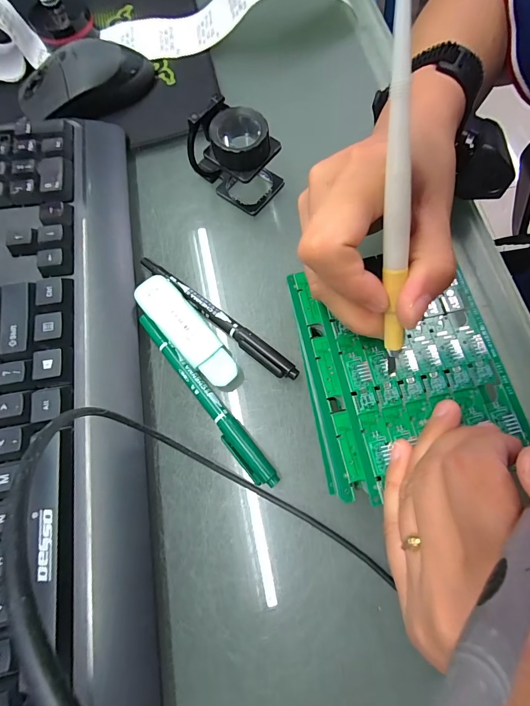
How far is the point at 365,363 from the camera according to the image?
0.180m

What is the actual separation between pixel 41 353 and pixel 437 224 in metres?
0.224

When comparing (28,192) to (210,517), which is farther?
(28,192)

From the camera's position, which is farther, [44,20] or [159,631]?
[44,20]

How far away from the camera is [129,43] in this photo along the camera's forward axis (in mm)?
337

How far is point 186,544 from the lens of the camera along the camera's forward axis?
0.651 feet

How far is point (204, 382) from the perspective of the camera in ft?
0.714

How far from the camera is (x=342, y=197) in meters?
0.127

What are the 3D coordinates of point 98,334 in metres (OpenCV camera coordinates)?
(-0.103, -0.012, 0.229)

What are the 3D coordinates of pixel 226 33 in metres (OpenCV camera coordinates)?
(-0.032, -0.295, 0.312)

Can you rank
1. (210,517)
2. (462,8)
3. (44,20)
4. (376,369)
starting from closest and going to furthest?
(376,369) → (210,517) → (462,8) → (44,20)

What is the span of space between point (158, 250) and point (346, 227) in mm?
179

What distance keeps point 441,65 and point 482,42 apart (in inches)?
3.11

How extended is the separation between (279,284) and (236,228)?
5.9 centimetres

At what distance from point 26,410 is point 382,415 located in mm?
194

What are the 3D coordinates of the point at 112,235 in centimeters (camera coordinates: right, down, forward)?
(-10.9, -8.7, 26.2)

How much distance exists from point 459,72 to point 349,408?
0.673 ft

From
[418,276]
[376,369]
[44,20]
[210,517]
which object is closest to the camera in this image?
[418,276]

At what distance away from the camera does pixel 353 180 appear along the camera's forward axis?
12.7 cm

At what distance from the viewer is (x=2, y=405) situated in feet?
0.667

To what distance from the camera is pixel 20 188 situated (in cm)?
25.3

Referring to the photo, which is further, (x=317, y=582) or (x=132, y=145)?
(x=132, y=145)

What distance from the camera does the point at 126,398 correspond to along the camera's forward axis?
0.734 feet
